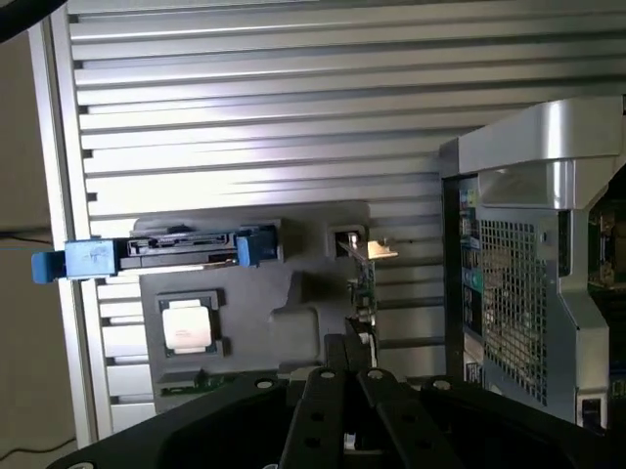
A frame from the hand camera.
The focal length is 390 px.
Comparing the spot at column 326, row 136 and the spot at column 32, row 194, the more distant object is the spot at column 32, row 194.
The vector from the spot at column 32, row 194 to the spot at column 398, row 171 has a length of 130.7 centimeters.
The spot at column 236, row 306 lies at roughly 36.0 centimeters from the camera.
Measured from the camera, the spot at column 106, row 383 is 37.4 centimeters away.
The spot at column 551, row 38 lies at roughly 35.0 centimeters from the camera.
